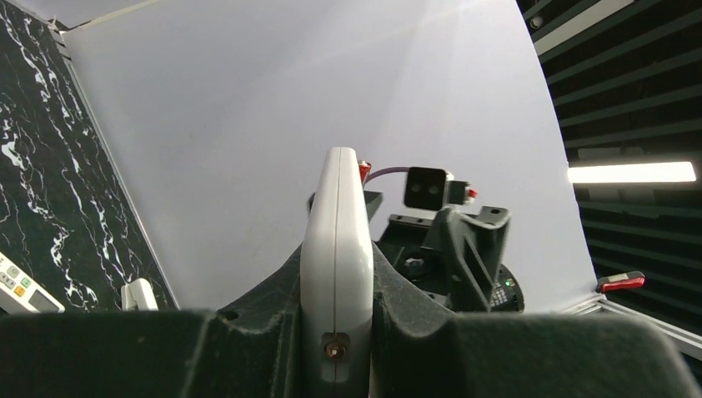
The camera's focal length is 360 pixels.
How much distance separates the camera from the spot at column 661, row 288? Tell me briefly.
The depth is 2.436 m.
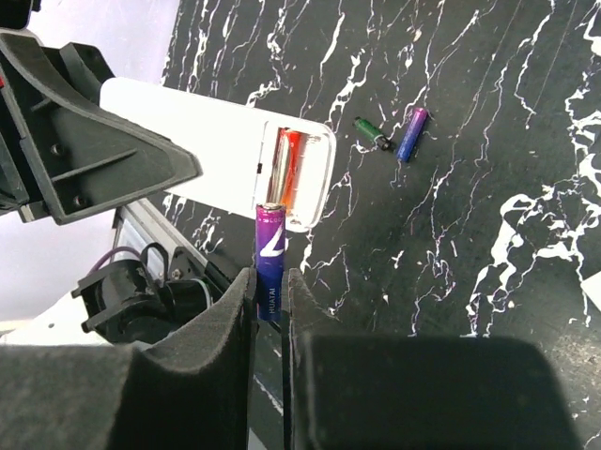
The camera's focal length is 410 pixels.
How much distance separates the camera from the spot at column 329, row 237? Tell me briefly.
The depth is 0.391 m.
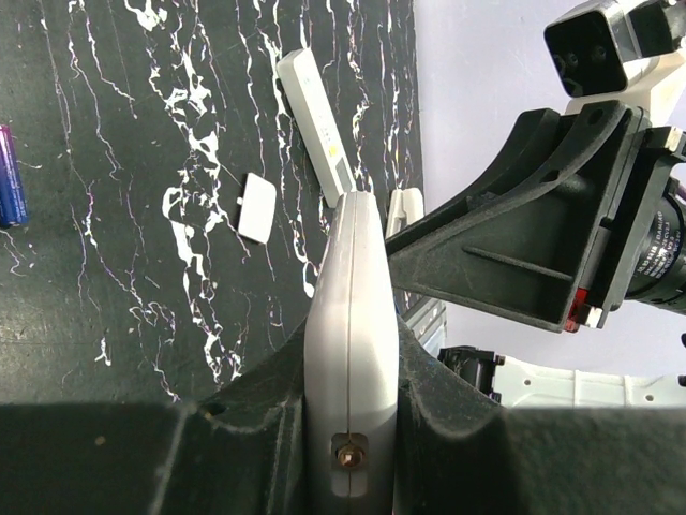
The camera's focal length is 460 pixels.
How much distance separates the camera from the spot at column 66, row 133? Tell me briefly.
The depth is 0.236 m.
